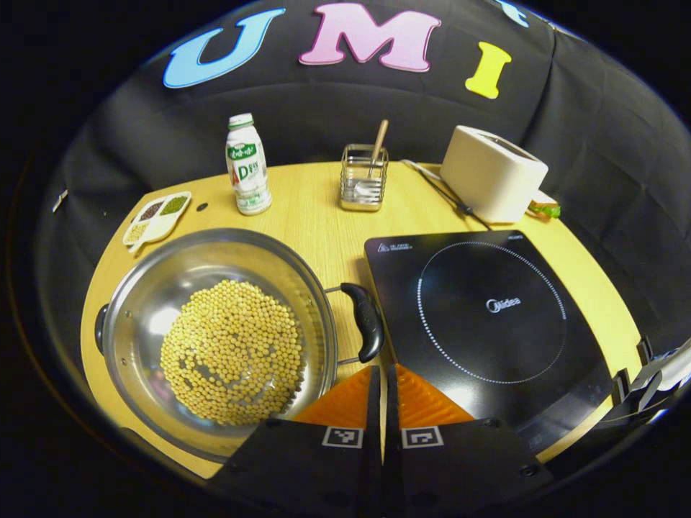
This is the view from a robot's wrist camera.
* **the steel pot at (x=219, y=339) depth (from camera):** 8.5 inches
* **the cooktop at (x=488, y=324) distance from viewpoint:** 7.2 inches
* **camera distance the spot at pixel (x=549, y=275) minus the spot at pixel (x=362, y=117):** -12.5 inches
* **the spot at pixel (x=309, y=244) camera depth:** 13.5 inches
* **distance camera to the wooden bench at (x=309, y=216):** 15.4 inches
